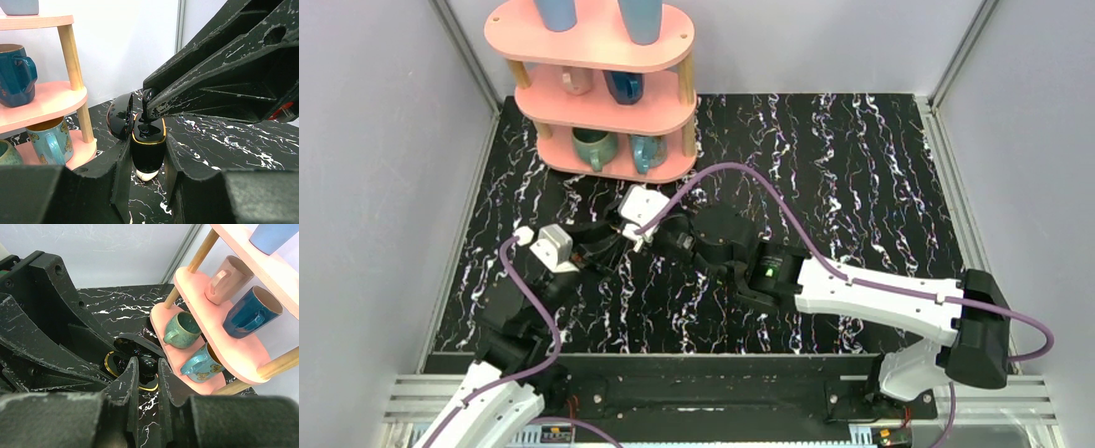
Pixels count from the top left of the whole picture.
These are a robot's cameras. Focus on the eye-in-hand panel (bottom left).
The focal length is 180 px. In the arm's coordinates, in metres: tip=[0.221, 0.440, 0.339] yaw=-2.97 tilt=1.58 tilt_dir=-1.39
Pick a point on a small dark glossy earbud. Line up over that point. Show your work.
Small dark glossy earbud: at (149, 363)
Going straight down, the gripper lands at: (146, 365)
Error right in the picture: about 0.002 m
Error up in the picture: about 0.003 m
Picture right, in the arm's axes = (cos(yaw), sin(yaw)) = (cos(-2.97), sin(-2.97)) = (-0.985, -0.171)
Picture up, in the arm's axes = (-sin(yaw), cos(yaw)) = (0.171, -0.985)
Move = error right * picture right + error up * picture up = 0.002 * (-0.985, -0.171) + 0.003 * (0.171, -0.985) = (-0.001, -0.003) m
Target = tip + move = (0.221, 0.440) + (-0.001, -0.003) = (0.220, 0.437) m
Length of the move = sqrt((-0.001)^2 + (-0.003)^2) = 0.003 m
Lined up already (within 0.02 m)? 0.003 < 0.02, so yes
